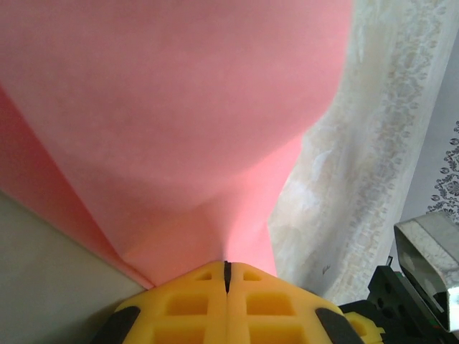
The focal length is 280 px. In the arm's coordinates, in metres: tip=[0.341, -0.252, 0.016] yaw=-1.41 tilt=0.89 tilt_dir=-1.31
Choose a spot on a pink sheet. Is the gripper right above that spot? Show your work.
Pink sheet: at (169, 109)
Going straight down, the gripper lands at: (219, 272)
Gap right in the picture ≈ -0.017 m
Gap up in the picture ≈ 0.056 m
Picture right, in the arm's axes = (cos(yaw), sin(yaw)) = (cos(-1.41), sin(-1.41)) = (0.160, -0.987)
Picture up, in the arm's axes = (-sin(yaw), cos(yaw)) = (0.987, 0.160)
Move = gap right · picture right + gap up · picture up = -0.017 · (0.160, -0.987) + 0.056 · (0.987, 0.160) = (0.053, 0.026) m
New position = tip + move = (0.341, -0.252) + (0.053, 0.026) = (0.394, -0.226) m
Distance to move = √(0.053² + 0.026²) = 0.059 m
Lined up (within 0.02 m)? 0.059 ≥ 0.02, so no
